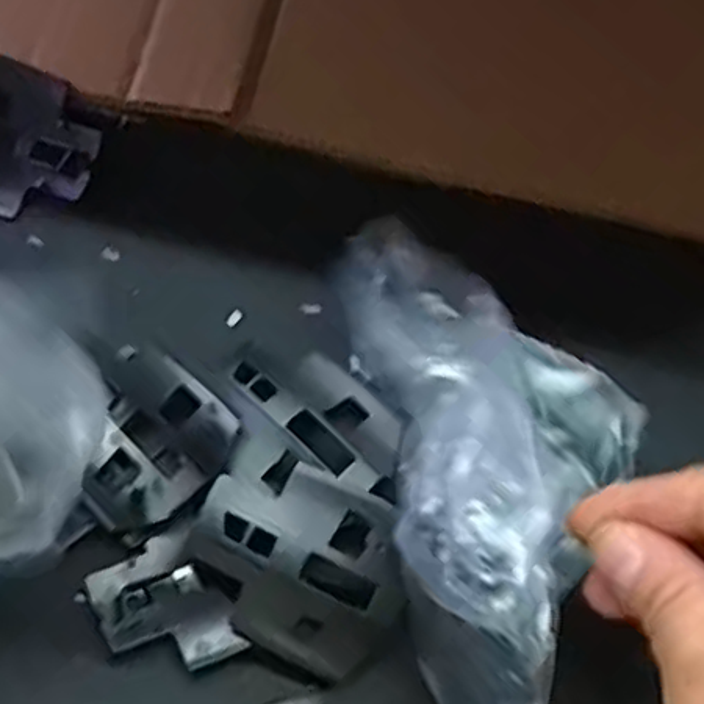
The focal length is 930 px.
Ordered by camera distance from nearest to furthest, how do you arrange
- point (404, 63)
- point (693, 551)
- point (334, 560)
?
point (693, 551), point (334, 560), point (404, 63)

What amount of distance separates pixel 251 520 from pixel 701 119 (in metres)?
0.291

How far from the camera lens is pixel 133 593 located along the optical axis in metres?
0.281

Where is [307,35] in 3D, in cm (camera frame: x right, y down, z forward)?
(-1.9, -13.0, 38.1)

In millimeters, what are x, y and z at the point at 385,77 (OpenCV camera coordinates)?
(14, -119, 407)

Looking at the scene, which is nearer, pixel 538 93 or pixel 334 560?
pixel 334 560

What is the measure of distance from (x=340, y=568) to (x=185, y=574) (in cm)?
5.2

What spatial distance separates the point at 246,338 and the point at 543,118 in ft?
0.652

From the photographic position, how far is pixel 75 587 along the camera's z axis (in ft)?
0.927

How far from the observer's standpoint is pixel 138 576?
285 mm

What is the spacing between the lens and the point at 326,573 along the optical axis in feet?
0.898

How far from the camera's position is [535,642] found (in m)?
0.231

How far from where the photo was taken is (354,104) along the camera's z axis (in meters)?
0.407

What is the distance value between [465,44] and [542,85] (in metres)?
0.041

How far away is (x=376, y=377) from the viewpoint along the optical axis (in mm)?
317

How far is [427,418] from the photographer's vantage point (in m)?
0.268

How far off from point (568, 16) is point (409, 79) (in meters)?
0.075

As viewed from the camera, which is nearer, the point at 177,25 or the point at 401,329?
the point at 401,329

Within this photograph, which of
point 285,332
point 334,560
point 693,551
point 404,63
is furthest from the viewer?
point 404,63

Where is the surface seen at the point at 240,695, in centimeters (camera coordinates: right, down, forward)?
(-3.5, 10.6, 28.7)

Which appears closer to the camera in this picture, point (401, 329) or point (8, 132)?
point (401, 329)

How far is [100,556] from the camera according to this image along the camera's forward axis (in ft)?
0.933

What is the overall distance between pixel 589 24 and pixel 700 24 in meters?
0.048
